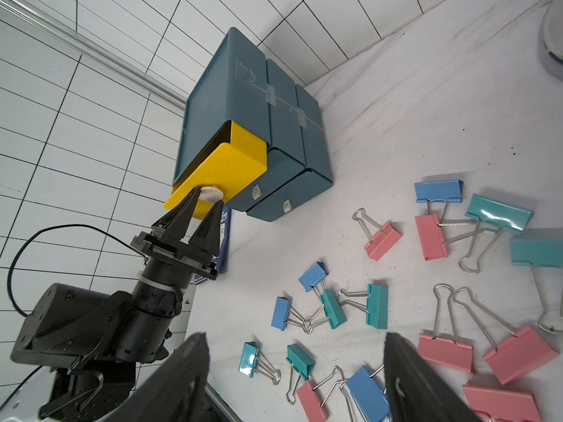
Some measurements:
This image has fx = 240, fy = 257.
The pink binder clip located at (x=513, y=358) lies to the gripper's right.
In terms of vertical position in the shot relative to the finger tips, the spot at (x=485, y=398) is further down.
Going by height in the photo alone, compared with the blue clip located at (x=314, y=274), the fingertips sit lower.
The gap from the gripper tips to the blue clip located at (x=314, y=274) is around 315 mm.
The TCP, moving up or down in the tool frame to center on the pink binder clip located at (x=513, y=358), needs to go 120 mm down.
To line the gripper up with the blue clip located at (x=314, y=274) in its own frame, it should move 30 mm right and 184 mm down.
